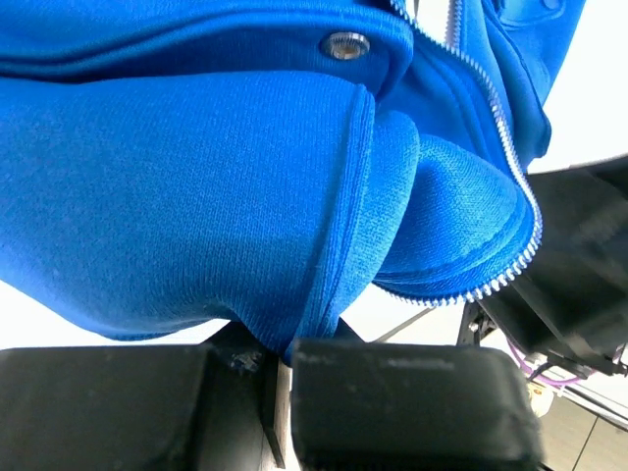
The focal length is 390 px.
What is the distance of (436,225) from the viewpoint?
103mm

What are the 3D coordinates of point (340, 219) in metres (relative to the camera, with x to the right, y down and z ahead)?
(0.006, -0.004, 0.082)

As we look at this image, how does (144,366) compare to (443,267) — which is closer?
(144,366)

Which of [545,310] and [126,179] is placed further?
[545,310]

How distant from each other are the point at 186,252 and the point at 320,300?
31mm

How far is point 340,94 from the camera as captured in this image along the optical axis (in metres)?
0.09

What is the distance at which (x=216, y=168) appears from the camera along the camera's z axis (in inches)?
3.31

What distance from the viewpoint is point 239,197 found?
84 millimetres

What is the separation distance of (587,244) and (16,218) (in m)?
0.21

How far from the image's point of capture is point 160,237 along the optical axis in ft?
0.28

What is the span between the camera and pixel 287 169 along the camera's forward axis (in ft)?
0.28

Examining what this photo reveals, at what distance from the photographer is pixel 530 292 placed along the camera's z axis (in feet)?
0.64

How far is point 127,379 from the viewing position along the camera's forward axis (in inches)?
1.30

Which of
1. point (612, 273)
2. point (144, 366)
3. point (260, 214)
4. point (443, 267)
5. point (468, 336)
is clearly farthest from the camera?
point (468, 336)

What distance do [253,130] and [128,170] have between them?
0.097 ft

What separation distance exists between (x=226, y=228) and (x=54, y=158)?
0.04 metres

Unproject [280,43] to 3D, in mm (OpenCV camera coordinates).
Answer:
(-9, -50, 100)
